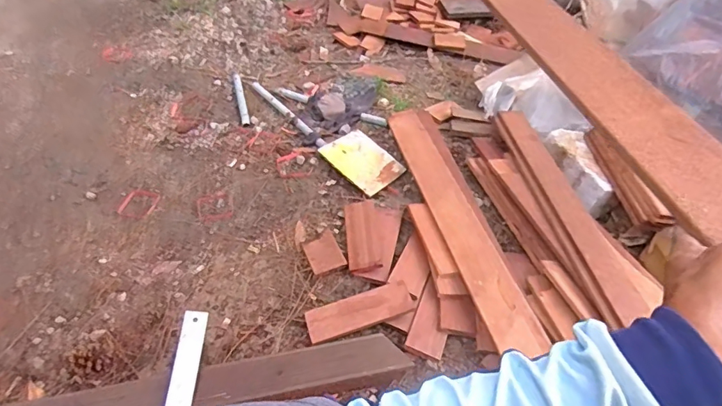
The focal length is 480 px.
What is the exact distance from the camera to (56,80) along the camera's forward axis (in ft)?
4.387

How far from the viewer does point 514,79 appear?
128.8cm

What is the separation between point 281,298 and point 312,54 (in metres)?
0.889

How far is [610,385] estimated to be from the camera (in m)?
0.254

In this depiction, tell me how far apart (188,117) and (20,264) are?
20.59 inches

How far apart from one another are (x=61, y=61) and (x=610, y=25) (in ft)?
5.443

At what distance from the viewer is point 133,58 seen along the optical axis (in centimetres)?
143.8

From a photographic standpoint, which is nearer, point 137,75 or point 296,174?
point 296,174

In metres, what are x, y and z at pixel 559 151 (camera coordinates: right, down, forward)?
(0.453, -0.117, 1.082)

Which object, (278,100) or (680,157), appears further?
(278,100)

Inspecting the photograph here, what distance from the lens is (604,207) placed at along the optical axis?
1.049 meters

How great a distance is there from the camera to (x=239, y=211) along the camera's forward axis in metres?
1.028

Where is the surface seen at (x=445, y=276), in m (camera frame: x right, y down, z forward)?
(0.157, 0.137, 0.885)

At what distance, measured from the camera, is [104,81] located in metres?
1.349

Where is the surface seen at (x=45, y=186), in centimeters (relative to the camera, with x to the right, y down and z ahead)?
(-69.8, -3.6, 105.0)

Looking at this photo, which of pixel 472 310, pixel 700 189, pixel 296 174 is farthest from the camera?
pixel 296 174

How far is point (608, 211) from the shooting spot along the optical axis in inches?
42.09

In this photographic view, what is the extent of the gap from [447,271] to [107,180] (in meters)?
0.779

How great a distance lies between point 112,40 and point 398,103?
936 millimetres

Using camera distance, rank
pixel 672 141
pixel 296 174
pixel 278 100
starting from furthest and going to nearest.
1. pixel 278 100
2. pixel 296 174
3. pixel 672 141

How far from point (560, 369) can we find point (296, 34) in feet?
4.947

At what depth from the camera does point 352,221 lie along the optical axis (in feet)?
3.254

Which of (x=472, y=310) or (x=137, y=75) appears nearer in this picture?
(x=472, y=310)
